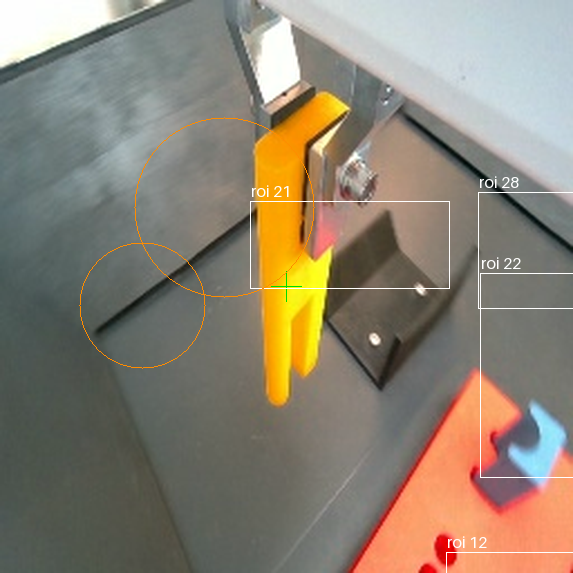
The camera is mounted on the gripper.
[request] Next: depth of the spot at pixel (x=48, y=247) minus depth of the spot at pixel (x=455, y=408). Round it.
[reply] Roughly 6 cm
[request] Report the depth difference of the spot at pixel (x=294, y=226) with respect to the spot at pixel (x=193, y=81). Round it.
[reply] Roughly -27 cm
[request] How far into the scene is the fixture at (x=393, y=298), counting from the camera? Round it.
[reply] Roughly 39 cm
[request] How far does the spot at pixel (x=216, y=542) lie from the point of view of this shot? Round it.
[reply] Roughly 29 cm
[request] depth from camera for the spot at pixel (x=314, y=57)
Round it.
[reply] Roughly 48 cm
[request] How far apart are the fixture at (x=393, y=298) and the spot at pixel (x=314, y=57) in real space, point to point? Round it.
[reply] Roughly 27 cm
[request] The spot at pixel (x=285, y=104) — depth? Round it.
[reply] Roughly 12 cm
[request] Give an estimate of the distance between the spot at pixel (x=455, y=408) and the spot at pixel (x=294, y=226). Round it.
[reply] Roughly 22 cm
